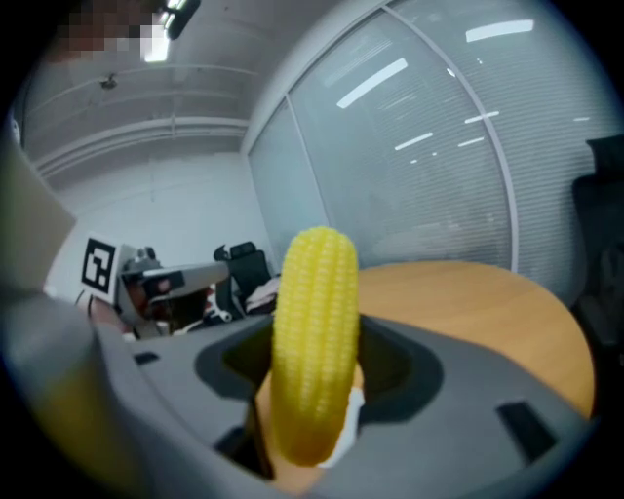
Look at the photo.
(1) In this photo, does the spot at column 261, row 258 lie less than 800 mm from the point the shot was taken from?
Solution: no
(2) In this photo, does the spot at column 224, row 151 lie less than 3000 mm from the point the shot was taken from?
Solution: yes
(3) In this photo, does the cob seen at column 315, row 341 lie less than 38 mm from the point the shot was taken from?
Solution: no
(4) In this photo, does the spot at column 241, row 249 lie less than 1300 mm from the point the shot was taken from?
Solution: no
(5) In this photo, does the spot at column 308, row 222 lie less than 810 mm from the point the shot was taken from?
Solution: no
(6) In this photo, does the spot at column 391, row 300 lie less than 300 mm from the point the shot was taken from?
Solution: no
